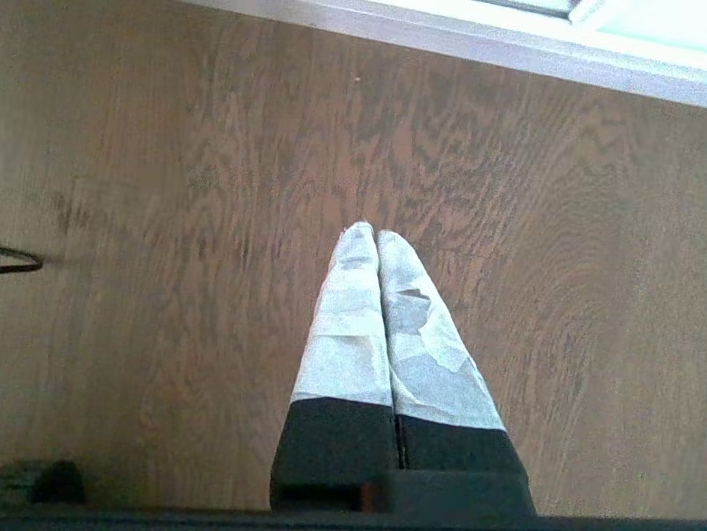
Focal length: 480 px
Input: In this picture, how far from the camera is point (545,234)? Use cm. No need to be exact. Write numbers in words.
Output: Fifty-six centimetres
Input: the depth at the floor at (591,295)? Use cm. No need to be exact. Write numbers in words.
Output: Fifty-seven centimetres
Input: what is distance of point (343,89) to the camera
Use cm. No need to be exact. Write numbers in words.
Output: Fifty-four centimetres
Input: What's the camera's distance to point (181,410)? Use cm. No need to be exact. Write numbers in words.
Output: Fifty-six centimetres
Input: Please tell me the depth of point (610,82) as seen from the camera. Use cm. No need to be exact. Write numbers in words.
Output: Fifty-three centimetres
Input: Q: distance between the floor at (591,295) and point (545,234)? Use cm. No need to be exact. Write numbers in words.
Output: Nine centimetres
